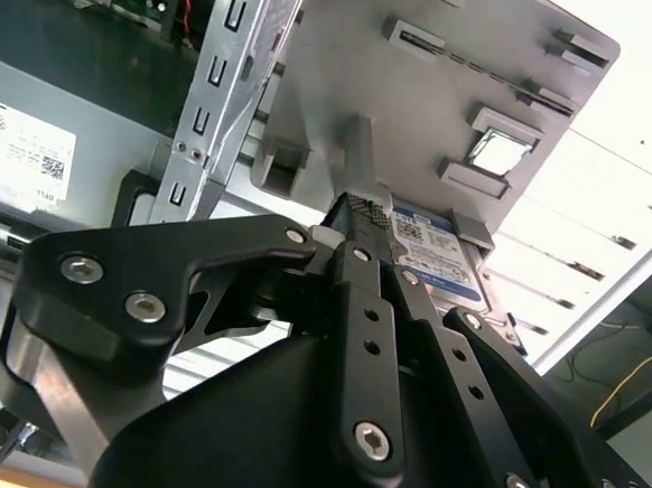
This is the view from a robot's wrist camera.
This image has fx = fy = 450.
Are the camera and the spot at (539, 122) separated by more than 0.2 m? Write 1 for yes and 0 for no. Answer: 1
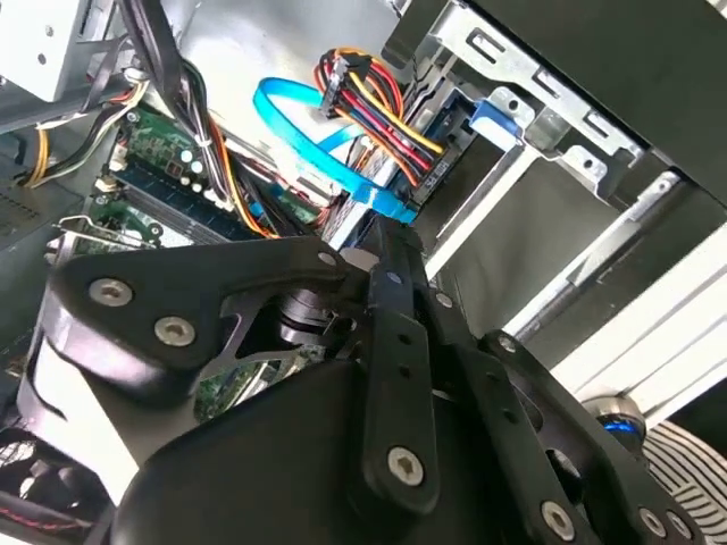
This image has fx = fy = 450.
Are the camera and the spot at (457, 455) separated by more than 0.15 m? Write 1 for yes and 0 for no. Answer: 0
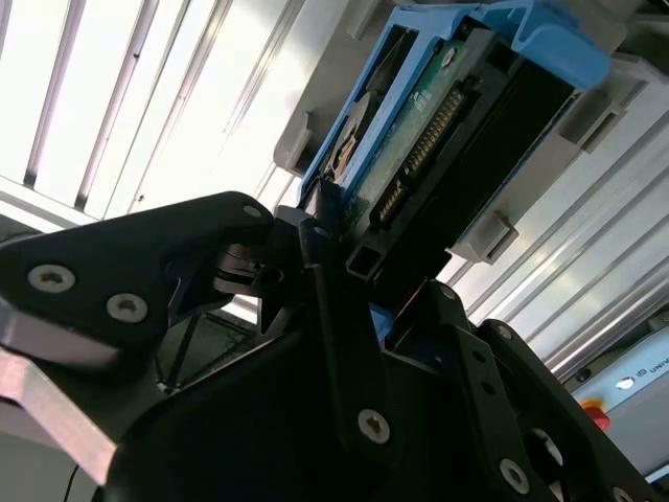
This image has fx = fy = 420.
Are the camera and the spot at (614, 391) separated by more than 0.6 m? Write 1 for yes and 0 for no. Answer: 0
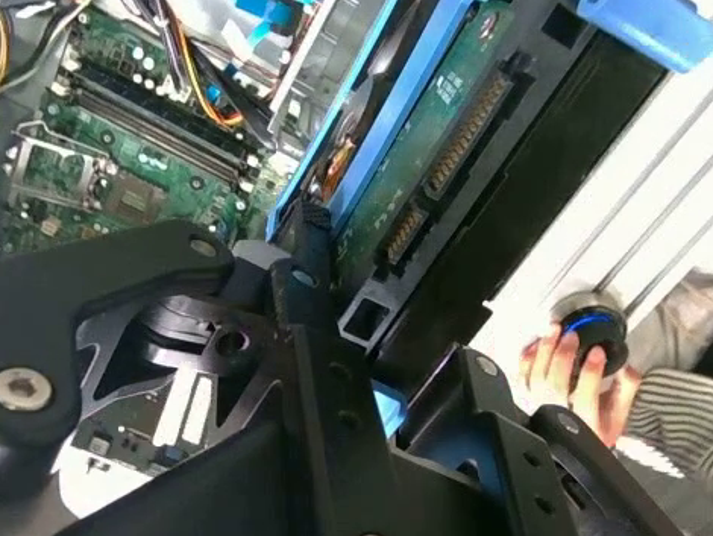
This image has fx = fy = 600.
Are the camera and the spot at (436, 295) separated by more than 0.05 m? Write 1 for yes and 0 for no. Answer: 1
